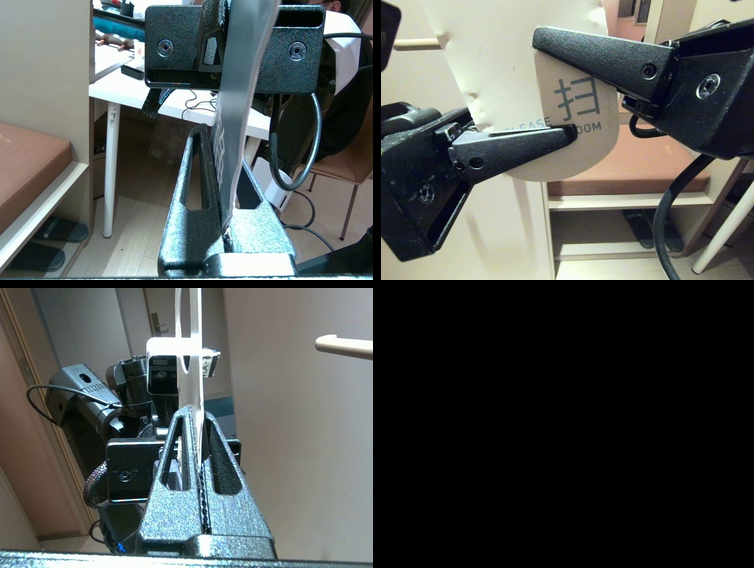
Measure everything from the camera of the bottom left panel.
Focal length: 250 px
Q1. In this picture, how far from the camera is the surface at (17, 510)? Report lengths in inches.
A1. 53.7 inches

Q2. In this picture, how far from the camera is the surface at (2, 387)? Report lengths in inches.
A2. 42.5 inches

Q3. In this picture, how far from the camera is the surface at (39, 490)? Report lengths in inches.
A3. 55.2 inches

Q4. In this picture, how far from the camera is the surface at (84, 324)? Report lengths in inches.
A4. 91.1 inches

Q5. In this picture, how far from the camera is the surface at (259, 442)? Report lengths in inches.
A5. 33.4 inches

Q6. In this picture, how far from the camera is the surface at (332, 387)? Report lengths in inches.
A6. 16.7 inches

